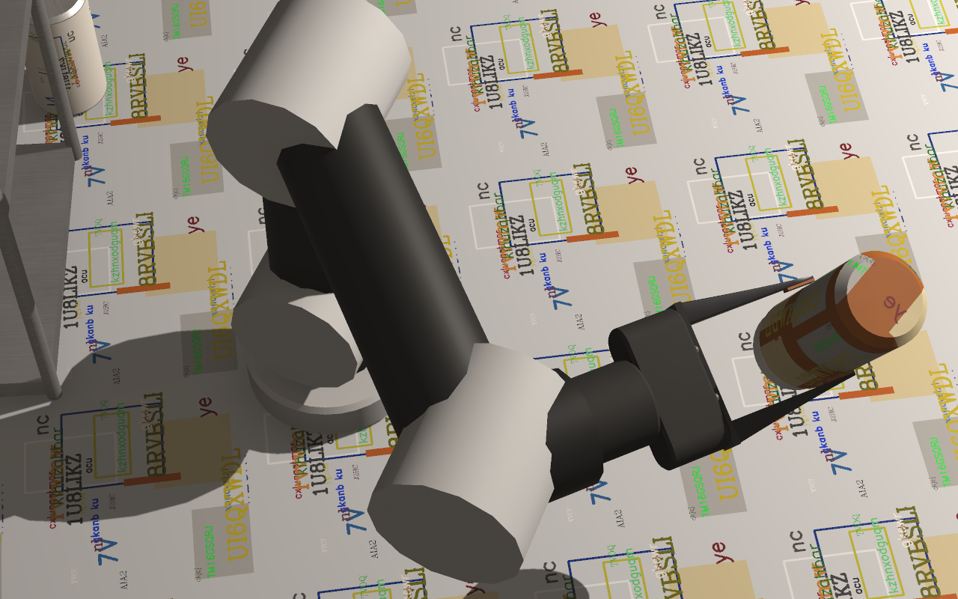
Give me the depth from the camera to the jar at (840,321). It's 136 centimetres away.
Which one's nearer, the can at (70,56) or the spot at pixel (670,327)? Looks like the spot at pixel (670,327).
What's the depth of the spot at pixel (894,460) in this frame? Roughly 165 centimetres.
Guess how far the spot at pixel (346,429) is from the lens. 167 centimetres, roughly.
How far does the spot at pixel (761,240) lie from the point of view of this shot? Somewhere near 179 centimetres.
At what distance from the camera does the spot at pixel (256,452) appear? Depth: 167 centimetres.
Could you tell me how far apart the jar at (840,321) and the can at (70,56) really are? Roughly 78 centimetres.
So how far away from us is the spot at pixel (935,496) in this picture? 163 centimetres from the camera.
